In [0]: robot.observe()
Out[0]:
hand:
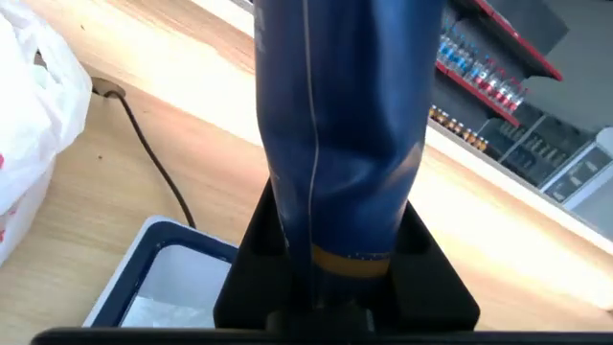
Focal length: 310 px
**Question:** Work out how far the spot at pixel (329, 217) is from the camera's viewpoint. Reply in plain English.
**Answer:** The spot at pixel (329, 217) is at a depth of 6.0 cm.

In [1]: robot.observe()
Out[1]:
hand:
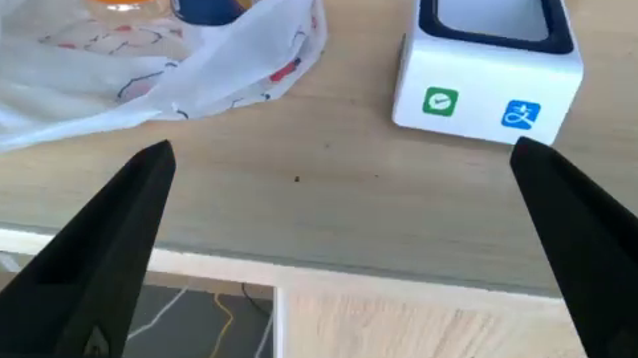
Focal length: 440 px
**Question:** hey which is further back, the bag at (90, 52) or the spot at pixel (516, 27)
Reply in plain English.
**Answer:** Measured from the camera, the farther of the bag at (90, 52) and the spot at pixel (516, 27) is the bag at (90, 52).

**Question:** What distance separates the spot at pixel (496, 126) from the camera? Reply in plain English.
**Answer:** The spot at pixel (496, 126) is at a depth of 27.3 cm.

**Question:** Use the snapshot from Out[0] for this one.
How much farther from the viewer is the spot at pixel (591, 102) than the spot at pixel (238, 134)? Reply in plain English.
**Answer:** Relative to the camera, the spot at pixel (591, 102) is deeper than the spot at pixel (238, 134) by 172.6 cm.

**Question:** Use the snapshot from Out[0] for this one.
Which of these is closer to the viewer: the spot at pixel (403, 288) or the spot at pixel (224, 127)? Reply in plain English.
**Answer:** The nearer to the camera, of the spot at pixel (403, 288) and the spot at pixel (224, 127), is the spot at pixel (403, 288).

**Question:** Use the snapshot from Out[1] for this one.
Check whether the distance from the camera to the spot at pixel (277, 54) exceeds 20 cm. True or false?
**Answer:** true

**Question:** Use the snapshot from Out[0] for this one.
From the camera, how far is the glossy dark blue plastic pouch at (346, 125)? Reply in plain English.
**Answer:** The glossy dark blue plastic pouch at (346, 125) sits 5.1 cm from the camera.

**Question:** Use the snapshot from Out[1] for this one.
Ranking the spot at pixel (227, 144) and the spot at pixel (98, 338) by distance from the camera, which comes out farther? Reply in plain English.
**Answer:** Of the spot at pixel (227, 144) and the spot at pixel (98, 338), the one with the larger depth is the spot at pixel (227, 144).

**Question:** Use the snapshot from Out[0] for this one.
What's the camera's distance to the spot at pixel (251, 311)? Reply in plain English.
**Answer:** In camera coordinates, the spot at pixel (251, 311) has a depth of 6.8 cm.

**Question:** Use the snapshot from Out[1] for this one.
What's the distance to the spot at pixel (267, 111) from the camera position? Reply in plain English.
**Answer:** The spot at pixel (267, 111) is at a depth of 29.2 cm.

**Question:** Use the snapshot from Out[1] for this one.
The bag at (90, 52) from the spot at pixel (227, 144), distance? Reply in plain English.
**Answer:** A straight line from the bag at (90, 52) to the spot at pixel (227, 144) would be 14.7 cm long.

